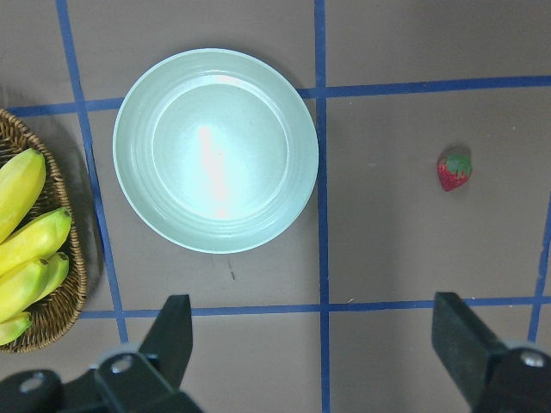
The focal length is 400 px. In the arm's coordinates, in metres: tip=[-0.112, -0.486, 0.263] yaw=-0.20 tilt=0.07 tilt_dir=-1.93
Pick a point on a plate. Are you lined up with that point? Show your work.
Plate: at (215, 141)
Spot straight below the gripper: (302, 177)
Gap right in the image ≈ -0.085 m
Gap up in the image ≈ 0.035 m
Image right, in the arm's axes = (cos(yaw), sin(yaw)) = (cos(-0.20), sin(-0.20)) = (0.980, -0.199)
Image up, in the arm's axes = (-sin(yaw), cos(yaw)) = (0.199, 0.980)
Move = gap right × image right + gap up × image up = -0.085 × (0.980, -0.199) + 0.035 × (0.199, 0.980) = (-0.076, 0.051) m
Goal = tip + move = (-0.112, -0.486) + (-0.076, 0.051) = (-0.188, -0.435) m
Distance to move = √((-0.076)² + 0.051²) = 0.092 m
Lined up (within 0.02 m)? 0.092 ≥ 0.02, so no
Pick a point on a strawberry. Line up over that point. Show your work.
Strawberry: at (454, 168)
Spot straight below the gripper: (302, 177)
Gap right in the image ≈ 0.143 m
Gap up in the image ≈ 0.009 m
Image right, in the arm's axes = (cos(yaw), sin(yaw)) = (cos(-0.20), sin(-0.20)) = (0.980, -0.199)
Image up, in the arm's axes = (-sin(yaw), cos(yaw)) = (0.199, 0.980)
Move = gap right × image right + gap up × image up = 0.143 × (0.980, -0.199) + 0.009 × (0.199, 0.980) = (0.142, -0.020) m
Goal = tip + move = (-0.112, -0.486) + (0.142, -0.020) = (0.030, -0.506) m
Distance to move = √(0.142² + (-0.020)²) = 0.143 m
Lined up before moving (within 0.02 m)? 0.143 ≥ 0.02, so no
